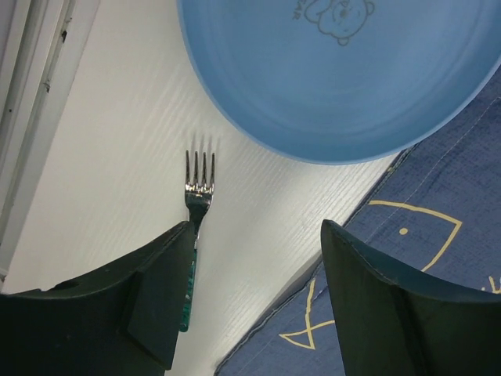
Prompt: Which half of a mirrored copy of this photo contains the part of the round blue plate seen at x=329, y=81, left or right?
Response: Left.

Prompt: A gripper heading camera-right to come level with the fork seen at x=197, y=193 halts here. Which error is this, overshot or stopped short?
Response: Overshot.

